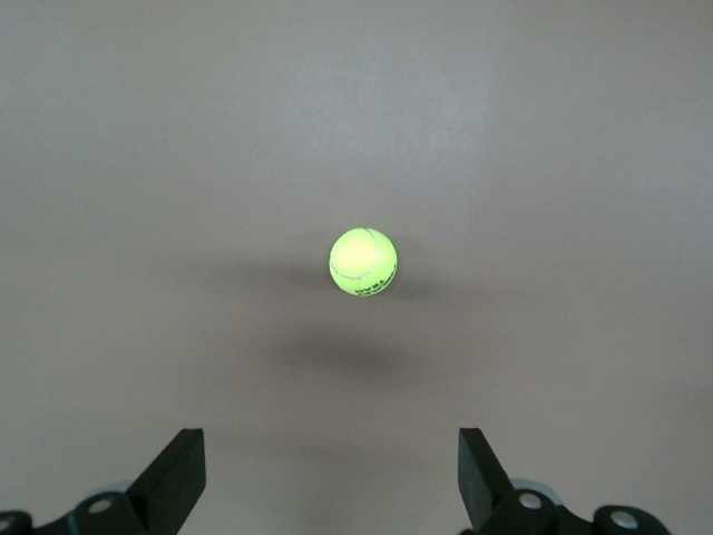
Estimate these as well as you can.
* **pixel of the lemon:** no lemon visible
* **pixel of the ball:** <362, 263>
* **line length point <378, 112> to point <523, 178>:** 16 centimeters
* **distance from camera to point <266, 59>:** 42 centimeters
